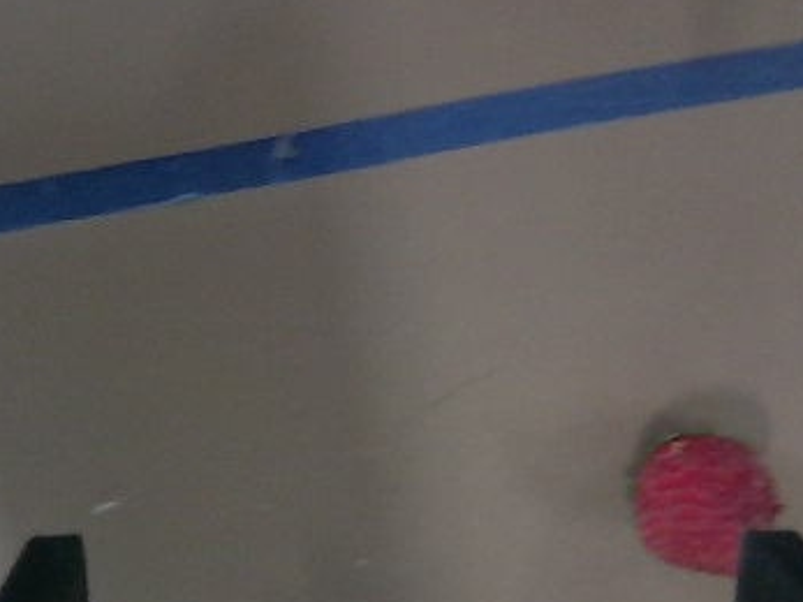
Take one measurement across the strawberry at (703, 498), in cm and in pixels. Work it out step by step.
True size ≈ 3.1 cm
Edge pixels: (663, 559), (741, 442)
Size in the image = √((741 - 663)² + (559 - 442)²) = 141 px
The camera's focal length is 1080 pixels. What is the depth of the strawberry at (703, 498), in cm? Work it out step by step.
Depth = focal length × true size / size in the image = 1080 × 3.1 / 141 = 23.7 cm
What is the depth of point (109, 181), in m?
0.211
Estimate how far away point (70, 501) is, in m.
0.240
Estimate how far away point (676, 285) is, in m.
0.235
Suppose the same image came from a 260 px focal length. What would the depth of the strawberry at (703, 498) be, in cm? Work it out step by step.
Depth = focal length × true size / size in the image = 260 × 3.1 / 141 = 5.7 cm
